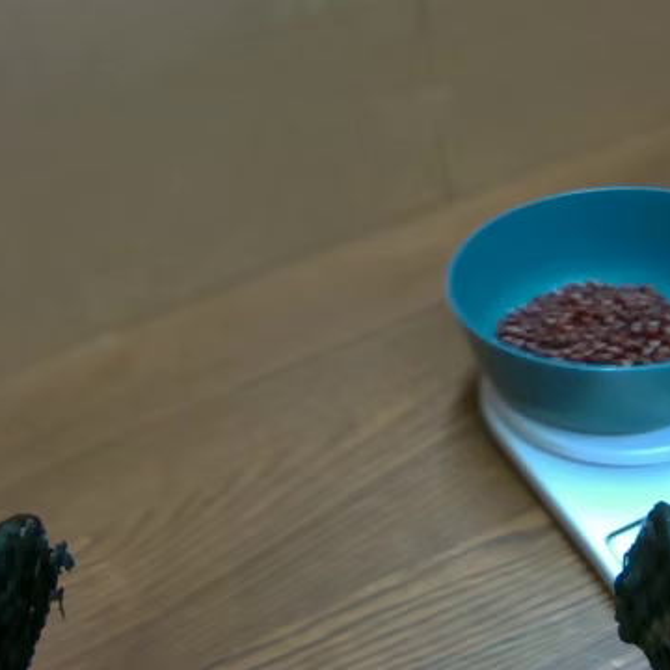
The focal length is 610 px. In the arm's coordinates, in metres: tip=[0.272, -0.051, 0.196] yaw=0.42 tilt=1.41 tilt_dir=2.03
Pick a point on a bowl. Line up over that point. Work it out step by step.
Bowl: at (665, 239)
Where the gripper would land: below the image
Gap right in the image ≈ 0.166 m
Gap up in the image ≈ 0.271 m
Image right, in the arm's axes = (cos(yaw), sin(yaw)) = (cos(0.42), sin(0.42)) = (0.913, 0.408)
Image up, in the arm's axes = (-sin(yaw), cos(yaw)) = (-0.408, 0.913)
Move = gap right · image right + gap up · image up = 0.166 · (0.913, 0.408) + 0.271 · (-0.408, 0.913) = (0.041, 0.315) m
Target = tip + move = (0.272, -0.051) + (0.041, 0.315) = (0.313, 0.264) m
Distance to move = √(0.041² + 0.315²) = 0.318 m
Lined up before moving (within 0.02 m)? 0.318 ≥ 0.02, so no
